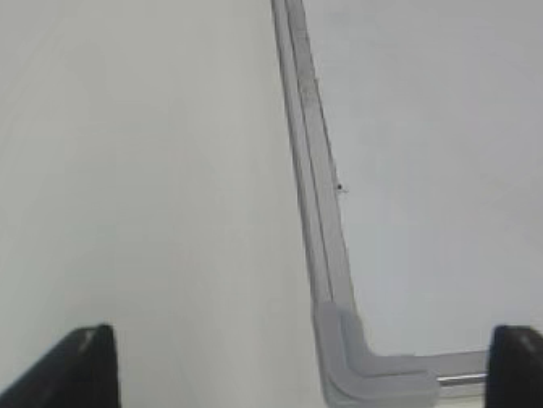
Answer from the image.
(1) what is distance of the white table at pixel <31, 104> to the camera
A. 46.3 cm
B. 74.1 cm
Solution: A
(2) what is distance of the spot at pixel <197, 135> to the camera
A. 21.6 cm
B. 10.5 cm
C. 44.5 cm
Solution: C
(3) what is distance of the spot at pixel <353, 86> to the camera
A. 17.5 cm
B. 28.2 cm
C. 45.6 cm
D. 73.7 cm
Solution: C
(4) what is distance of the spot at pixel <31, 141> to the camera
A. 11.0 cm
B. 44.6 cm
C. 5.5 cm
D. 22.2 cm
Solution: B
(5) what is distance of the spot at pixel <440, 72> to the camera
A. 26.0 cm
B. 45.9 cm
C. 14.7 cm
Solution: B
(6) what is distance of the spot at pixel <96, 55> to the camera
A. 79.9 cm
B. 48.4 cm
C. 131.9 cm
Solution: B
